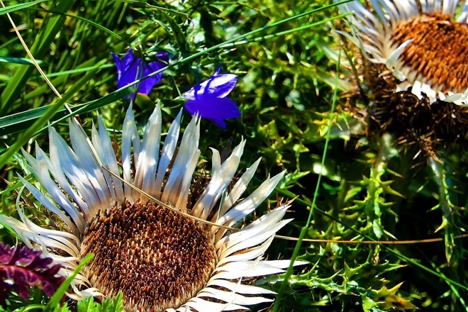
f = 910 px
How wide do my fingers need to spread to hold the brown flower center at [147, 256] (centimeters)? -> Close to 3.5 centimeters.
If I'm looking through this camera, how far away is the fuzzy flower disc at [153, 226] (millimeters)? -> The depth is 249 millimeters.
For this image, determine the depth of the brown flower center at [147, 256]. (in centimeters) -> It's 24.1 centimeters away.
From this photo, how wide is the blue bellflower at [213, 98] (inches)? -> About 0.7 inches.
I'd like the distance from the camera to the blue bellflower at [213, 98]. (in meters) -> Maybe 0.268 meters.
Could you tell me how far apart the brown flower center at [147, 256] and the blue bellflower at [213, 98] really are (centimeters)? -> 5.4 centimeters
